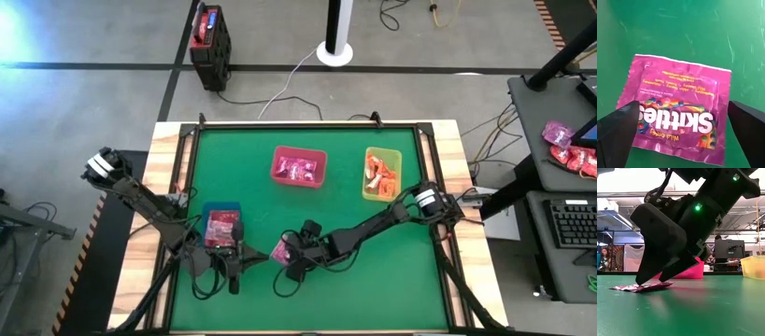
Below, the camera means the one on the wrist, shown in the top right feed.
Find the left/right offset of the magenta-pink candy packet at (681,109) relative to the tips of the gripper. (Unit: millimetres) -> Left: 5 mm.
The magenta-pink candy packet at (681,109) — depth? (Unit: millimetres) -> 103 mm.
